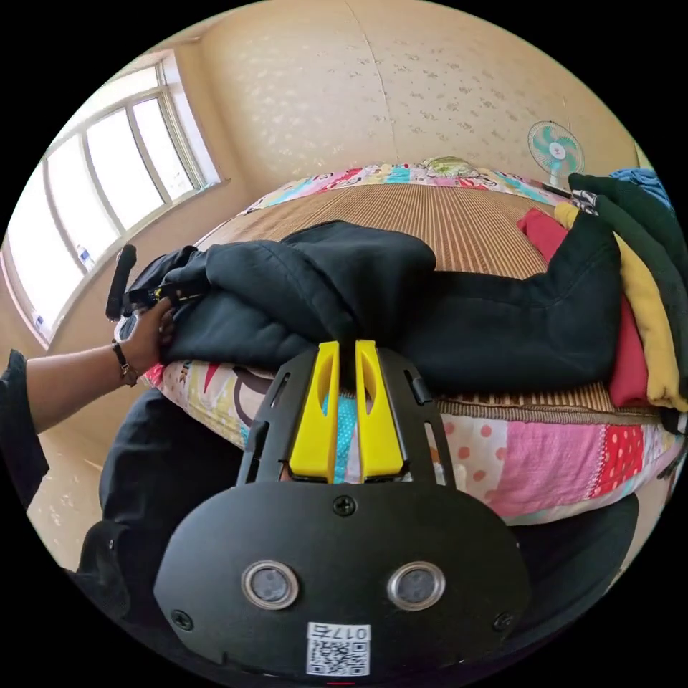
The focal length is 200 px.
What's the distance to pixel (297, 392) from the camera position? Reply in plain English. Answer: The distance from the camera to pixel (297, 392) is 8.6 centimetres.
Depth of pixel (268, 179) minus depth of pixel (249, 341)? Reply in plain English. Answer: Relative to the camera, pixel (268, 179) is deeper than pixel (249, 341) by 114.8 centimetres.
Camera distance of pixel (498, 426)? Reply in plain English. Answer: The range from the camera to pixel (498, 426) is 11.7 centimetres.
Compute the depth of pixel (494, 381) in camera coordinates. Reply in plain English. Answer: Along the camera's viewing axis, pixel (494, 381) is 13.0 centimetres out.
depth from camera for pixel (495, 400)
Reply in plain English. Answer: The depth at pixel (495, 400) is 12.9 centimetres.
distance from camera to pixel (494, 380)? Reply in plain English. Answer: From where the picture was taken, pixel (494, 380) is about 13.0 centimetres away.
